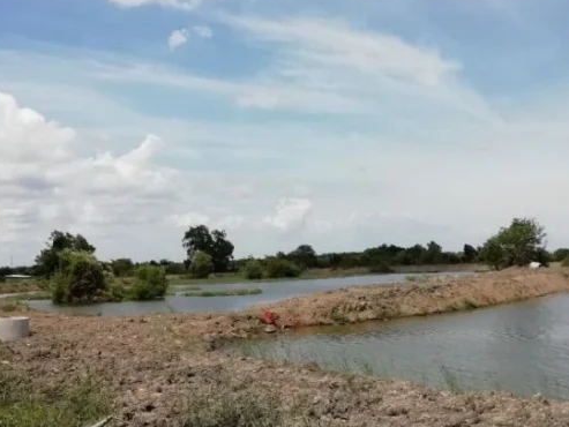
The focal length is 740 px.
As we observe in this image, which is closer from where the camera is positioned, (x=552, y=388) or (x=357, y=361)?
(x=552, y=388)

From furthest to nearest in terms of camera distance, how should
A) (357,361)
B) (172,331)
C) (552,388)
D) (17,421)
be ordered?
1. (172,331)
2. (357,361)
3. (552,388)
4. (17,421)

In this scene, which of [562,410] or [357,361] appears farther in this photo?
[357,361]

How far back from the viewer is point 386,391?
9594 mm

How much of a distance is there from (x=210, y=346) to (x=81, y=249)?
3480 cm

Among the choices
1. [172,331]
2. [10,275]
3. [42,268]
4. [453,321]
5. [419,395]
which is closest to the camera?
[419,395]

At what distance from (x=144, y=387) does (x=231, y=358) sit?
11.7 feet

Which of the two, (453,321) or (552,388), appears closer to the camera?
(552,388)

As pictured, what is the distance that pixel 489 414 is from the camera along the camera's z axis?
767 cm

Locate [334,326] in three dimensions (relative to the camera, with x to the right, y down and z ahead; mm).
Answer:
(1679, 3818, 24904)

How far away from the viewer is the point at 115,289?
45.5 metres

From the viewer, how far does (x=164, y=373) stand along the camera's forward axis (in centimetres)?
1166

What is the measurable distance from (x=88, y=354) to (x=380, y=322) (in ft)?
43.9

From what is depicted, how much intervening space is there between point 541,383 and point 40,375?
821 cm

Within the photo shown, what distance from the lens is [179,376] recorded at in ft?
36.8

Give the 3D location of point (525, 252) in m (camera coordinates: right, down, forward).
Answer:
(19.85, 3.21, 60.69)

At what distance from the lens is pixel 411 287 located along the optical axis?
99.4 feet

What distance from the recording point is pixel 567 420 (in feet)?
23.4

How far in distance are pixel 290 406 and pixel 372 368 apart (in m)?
5.99

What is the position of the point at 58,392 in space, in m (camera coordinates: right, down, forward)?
(-3.17, 2.52, 10.31)

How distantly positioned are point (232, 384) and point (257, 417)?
85.5 inches

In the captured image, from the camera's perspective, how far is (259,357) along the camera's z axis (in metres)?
15.4

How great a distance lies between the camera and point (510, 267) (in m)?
59.2
